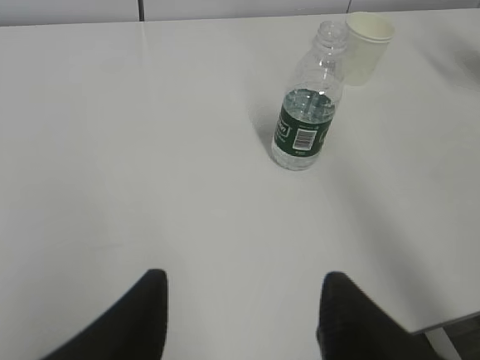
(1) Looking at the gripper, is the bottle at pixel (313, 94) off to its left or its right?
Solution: right
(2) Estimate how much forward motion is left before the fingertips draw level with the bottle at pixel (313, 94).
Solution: 295 millimetres
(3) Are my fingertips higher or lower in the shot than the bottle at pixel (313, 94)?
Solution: lower
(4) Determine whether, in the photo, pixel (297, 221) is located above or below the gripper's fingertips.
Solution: above
